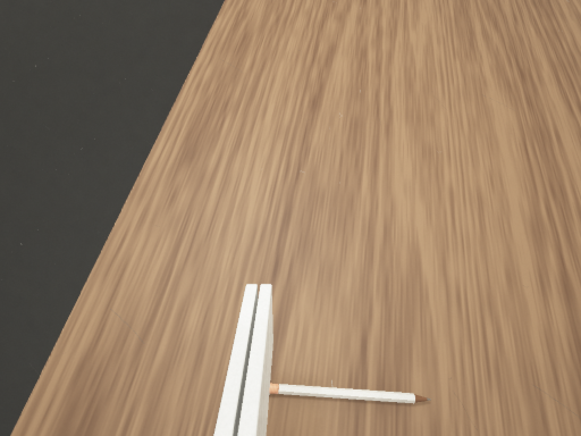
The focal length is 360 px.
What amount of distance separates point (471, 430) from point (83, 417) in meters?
0.303

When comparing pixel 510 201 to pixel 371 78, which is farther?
pixel 371 78

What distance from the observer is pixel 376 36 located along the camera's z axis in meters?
0.563

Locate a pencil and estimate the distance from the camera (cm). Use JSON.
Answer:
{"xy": [346, 393], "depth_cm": 29.1}

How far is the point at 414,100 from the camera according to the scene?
0.489 metres

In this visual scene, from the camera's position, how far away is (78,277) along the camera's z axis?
103.2 cm

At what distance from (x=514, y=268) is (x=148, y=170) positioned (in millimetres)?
401

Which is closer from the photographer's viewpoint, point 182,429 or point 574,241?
point 182,429

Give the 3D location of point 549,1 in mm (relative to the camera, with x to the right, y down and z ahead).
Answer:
(456, -380, 639)

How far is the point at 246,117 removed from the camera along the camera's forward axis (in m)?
0.460

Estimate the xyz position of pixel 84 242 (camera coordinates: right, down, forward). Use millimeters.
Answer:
(-618, 73, 1091)

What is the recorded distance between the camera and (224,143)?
436 mm

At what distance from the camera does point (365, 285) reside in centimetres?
34.7

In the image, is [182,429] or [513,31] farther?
[513,31]

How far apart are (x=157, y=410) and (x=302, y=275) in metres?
0.164

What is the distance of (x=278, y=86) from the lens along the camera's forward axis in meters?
0.493

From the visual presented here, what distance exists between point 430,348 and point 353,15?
52.3 centimetres

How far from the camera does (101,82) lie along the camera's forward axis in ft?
4.820
